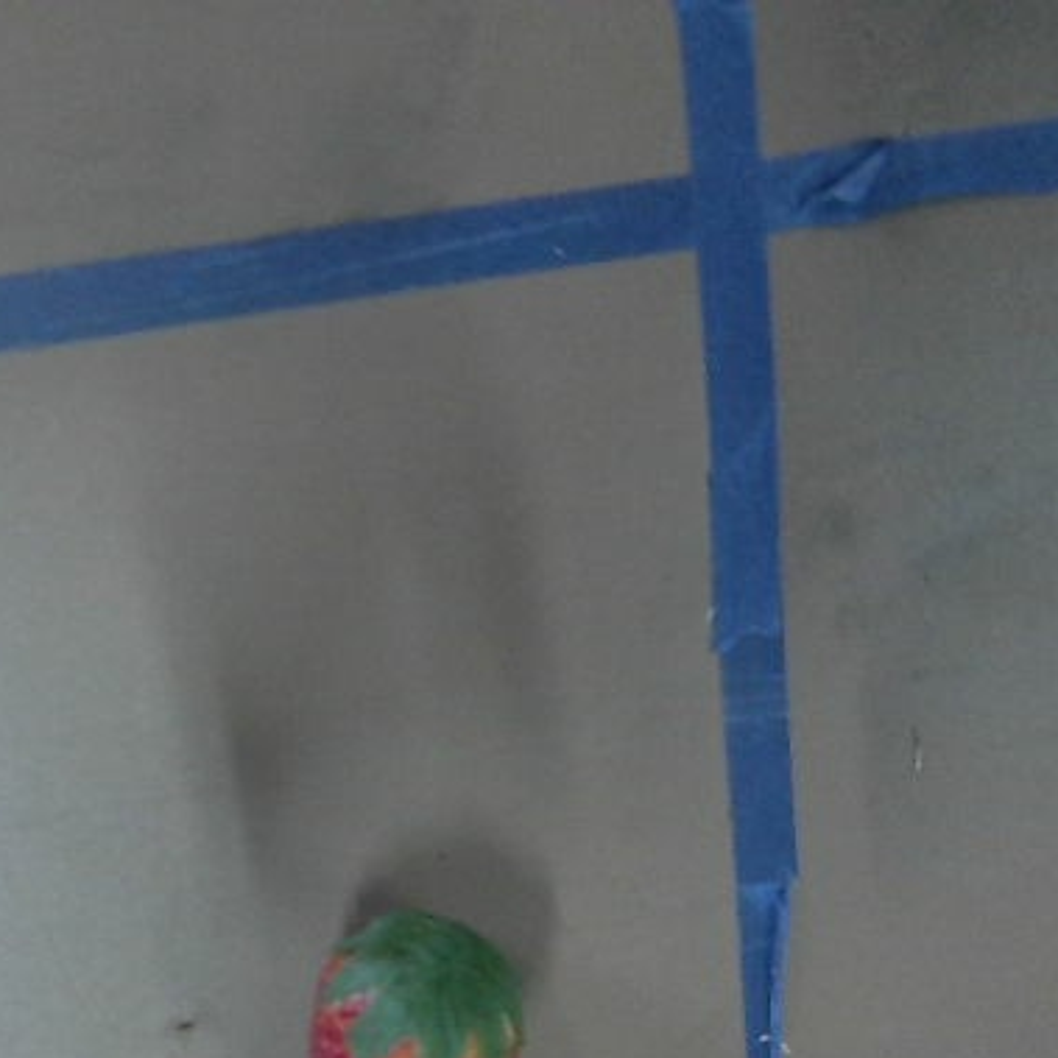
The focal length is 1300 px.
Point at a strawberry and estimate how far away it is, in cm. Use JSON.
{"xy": [420, 1011], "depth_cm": 17.5}
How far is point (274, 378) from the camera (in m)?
0.180
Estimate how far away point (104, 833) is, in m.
0.193
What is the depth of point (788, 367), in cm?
18.5
